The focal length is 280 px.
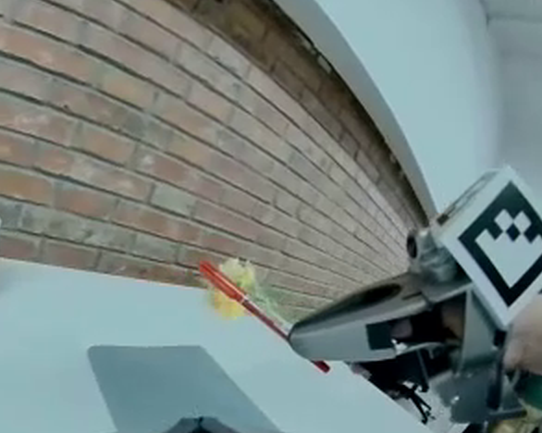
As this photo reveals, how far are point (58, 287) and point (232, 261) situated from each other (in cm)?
39.1

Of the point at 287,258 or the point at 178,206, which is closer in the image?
the point at 178,206

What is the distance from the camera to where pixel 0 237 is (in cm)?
36.2

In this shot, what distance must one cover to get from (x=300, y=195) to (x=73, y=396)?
831 mm

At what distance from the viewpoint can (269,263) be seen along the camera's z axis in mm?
908

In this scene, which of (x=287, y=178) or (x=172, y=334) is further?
(x=287, y=178)

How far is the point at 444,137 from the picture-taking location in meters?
1.35

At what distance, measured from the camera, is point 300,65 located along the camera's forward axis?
0.78 m

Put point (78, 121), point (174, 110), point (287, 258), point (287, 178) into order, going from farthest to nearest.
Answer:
point (287, 258), point (287, 178), point (174, 110), point (78, 121)

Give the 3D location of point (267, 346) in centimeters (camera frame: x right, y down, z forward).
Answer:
(0.1, 22.2, 44.9)

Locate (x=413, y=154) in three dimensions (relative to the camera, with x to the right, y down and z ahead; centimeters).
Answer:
(55.9, -25.4, 111.6)

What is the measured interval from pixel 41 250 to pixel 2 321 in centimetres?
29.4

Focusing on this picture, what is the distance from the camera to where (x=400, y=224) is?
5.305ft

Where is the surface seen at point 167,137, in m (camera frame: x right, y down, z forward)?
(-0.210, -0.173, 0.568)

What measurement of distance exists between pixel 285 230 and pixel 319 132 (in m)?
0.32

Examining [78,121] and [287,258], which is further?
[287,258]

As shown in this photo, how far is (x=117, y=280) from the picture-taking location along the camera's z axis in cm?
42.6

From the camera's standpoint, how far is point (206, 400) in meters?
0.24

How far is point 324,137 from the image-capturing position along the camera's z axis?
3.045 ft

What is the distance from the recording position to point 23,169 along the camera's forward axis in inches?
14.91

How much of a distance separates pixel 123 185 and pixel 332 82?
2.301 ft

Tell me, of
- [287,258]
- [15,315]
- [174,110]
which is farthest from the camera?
[287,258]

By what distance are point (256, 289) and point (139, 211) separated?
1.002 feet
